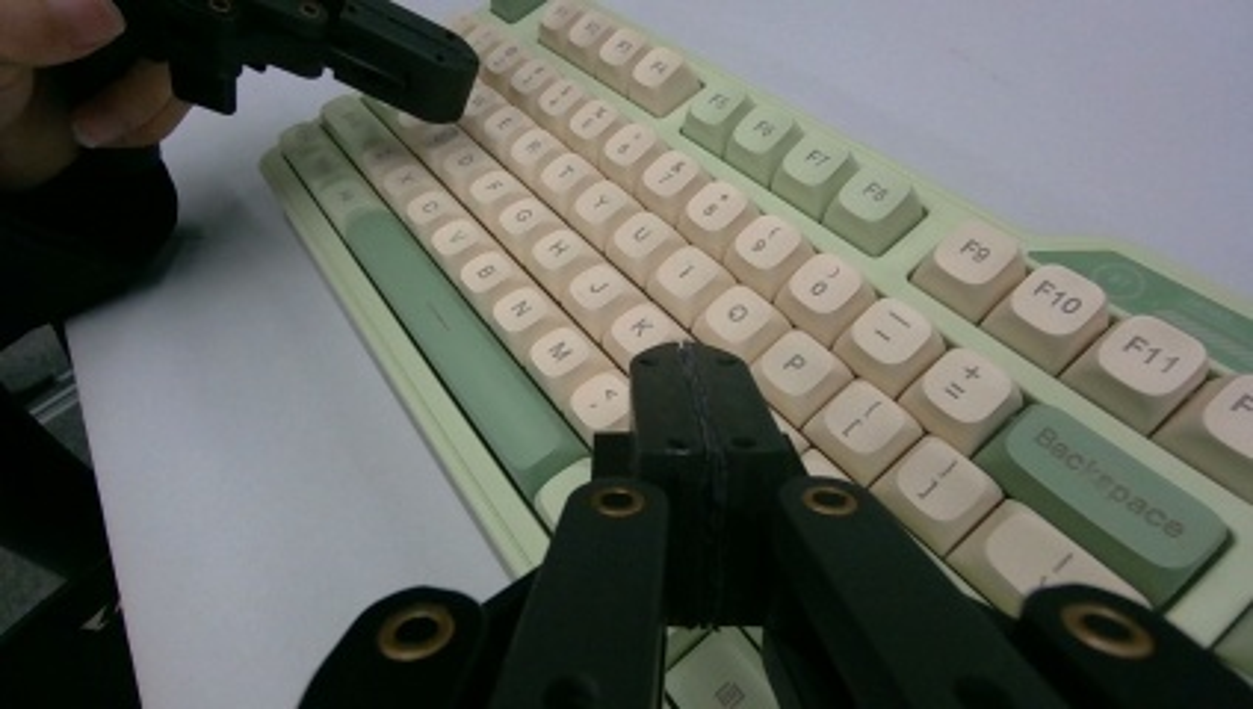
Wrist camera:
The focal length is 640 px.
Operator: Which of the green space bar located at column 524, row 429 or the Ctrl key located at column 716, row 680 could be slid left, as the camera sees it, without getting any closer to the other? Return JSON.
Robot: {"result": "the green space bar"}
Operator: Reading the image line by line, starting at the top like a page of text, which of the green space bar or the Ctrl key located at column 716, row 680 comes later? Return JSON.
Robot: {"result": "the Ctrl key"}
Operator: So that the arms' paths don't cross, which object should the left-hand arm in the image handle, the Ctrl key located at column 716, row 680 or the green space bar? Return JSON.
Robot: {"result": "the green space bar"}
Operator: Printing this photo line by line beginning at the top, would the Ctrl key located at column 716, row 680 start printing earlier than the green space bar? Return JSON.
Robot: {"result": "no"}
